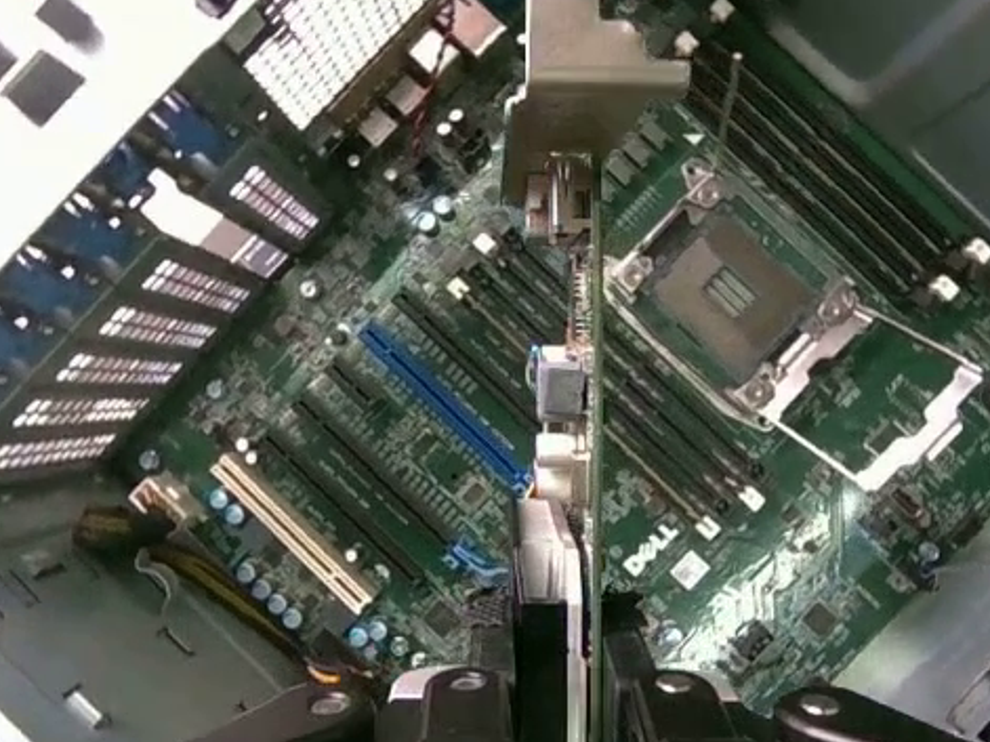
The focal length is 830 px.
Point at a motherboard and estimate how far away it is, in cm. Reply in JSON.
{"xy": [825, 408], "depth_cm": 34.5}
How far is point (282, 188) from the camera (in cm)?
28.7
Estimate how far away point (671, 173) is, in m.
0.349
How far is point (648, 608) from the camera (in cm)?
34.6
